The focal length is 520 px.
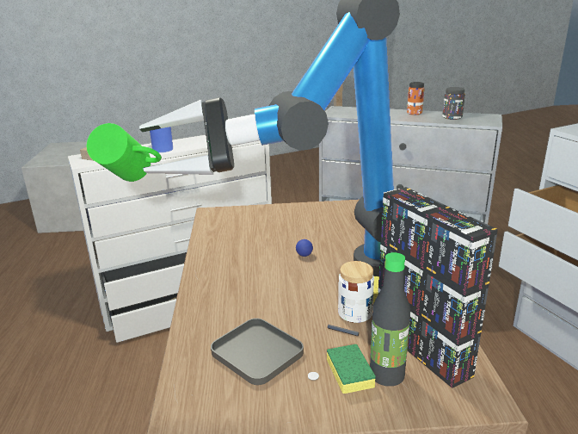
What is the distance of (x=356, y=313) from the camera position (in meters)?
1.02

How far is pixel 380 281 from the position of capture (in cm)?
98.3

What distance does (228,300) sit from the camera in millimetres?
1123

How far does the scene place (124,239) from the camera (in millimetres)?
2110

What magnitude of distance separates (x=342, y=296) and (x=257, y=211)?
22.78 inches

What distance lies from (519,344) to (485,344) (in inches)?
5.20

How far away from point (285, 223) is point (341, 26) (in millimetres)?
631

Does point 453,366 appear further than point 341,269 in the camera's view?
No

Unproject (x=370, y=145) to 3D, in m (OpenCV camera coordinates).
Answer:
(0.167, -0.146, 1.079)

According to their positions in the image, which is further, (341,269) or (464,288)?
(341,269)

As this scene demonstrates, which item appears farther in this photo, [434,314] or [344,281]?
[344,281]

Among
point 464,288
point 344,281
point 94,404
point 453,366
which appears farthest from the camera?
point 94,404

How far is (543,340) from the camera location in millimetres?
2077

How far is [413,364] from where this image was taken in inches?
36.53

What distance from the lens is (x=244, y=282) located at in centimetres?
118.8

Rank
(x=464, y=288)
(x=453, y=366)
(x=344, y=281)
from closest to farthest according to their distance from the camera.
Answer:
(x=464, y=288) → (x=453, y=366) → (x=344, y=281)

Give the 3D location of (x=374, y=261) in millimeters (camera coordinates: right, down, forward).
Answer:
(194, 101, 1189)

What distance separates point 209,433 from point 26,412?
1.36 meters

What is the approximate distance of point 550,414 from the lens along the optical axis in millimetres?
1781

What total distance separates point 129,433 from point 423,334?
124.6 centimetres

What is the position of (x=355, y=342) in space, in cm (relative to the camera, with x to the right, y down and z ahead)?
(12.5, 23.6, 98.7)

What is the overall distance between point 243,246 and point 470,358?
2.133ft

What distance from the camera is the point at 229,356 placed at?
0.95m
